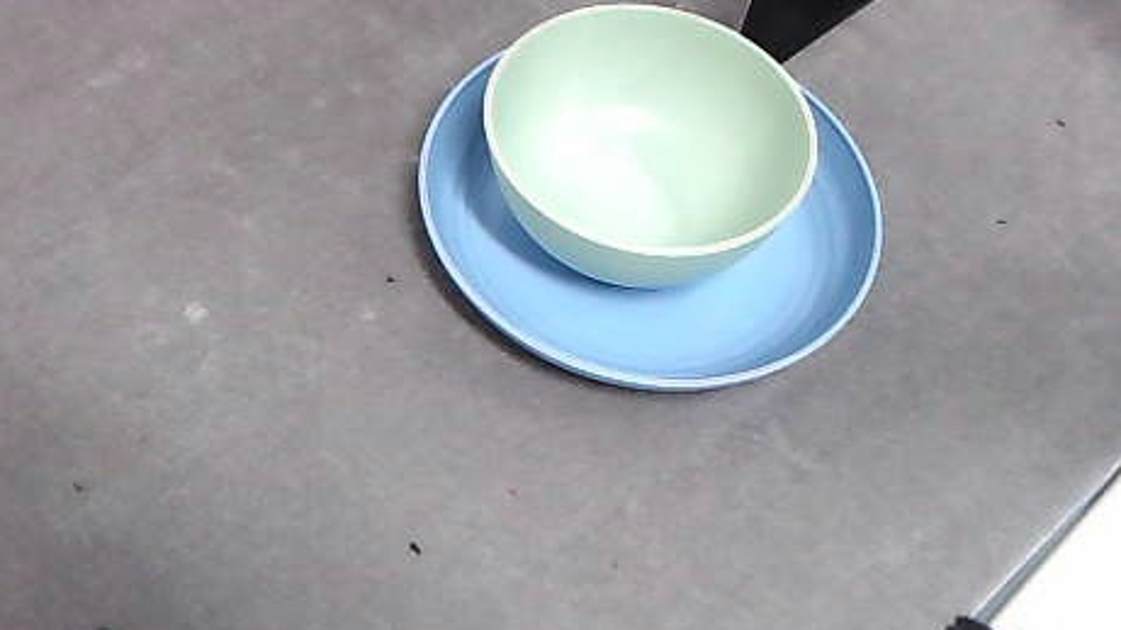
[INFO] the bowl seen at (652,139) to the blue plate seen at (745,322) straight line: 105 mm
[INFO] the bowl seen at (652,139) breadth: 134 mm
